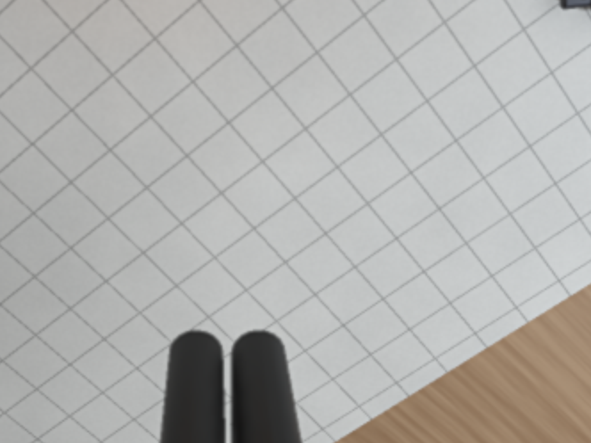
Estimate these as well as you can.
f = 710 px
Quick one: the surface at column 104, row 143 nearer the lens than the surface at column 518, row 321? Write 1 for yes and 0 for no.
1
Work out how far the surface at column 513, row 175 is from the surface at column 31, row 2. Measure in cm.
Around 10.2 cm
What distance is the surface at column 558, row 294 from the camera at, in cm?
Around 17.0 cm
Work out how far the surface at column 558, row 294 is from the surface at column 291, row 191. Measure in cm.
Around 6.7 cm
What's the range from the camera to the surface at column 31, row 2, in cm?
Around 12.5 cm
What depth would a depth sensor at the camera report for the surface at column 568, row 290, in cm?
Around 17.0 cm
